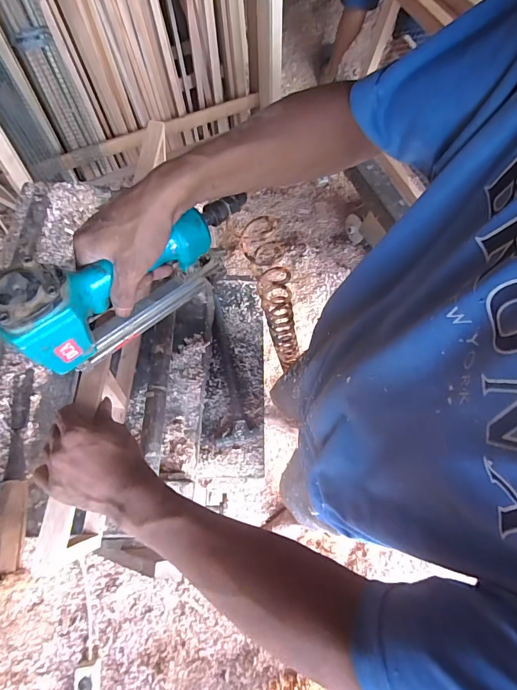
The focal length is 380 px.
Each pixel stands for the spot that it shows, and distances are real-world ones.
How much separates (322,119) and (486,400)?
0.262 m

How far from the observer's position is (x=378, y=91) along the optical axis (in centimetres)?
28.5

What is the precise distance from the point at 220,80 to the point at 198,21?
0.246 meters

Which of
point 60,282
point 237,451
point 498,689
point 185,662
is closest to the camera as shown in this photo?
point 498,689

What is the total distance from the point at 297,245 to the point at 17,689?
5.508 feet

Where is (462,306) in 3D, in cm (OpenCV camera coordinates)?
(14.1, -2.8, 25.8)

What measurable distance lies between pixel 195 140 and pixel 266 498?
1.502 meters

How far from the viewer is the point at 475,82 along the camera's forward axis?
9.77 inches

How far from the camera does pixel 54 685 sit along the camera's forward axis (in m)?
1.157

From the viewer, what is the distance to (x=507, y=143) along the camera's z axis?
0.242 meters

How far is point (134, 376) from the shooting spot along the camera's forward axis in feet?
2.319

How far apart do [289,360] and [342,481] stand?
0.437 metres

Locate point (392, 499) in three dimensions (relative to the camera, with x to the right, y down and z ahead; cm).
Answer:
(13.3, 15.0, 38.5)

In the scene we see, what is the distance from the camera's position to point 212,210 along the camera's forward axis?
0.376 meters

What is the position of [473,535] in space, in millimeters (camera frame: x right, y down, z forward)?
(145, 127, 263)

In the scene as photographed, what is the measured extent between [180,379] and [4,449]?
0.287 m

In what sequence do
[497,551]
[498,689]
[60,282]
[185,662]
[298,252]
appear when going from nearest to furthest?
[498,689] < [497,551] < [60,282] < [185,662] < [298,252]

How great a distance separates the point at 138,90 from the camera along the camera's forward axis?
1.496 metres

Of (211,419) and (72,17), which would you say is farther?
(72,17)

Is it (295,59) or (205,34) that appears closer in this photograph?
(205,34)

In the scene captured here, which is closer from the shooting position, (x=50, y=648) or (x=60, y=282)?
(x=60, y=282)

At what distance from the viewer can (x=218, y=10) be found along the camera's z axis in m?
1.631

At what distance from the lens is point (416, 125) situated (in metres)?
0.296
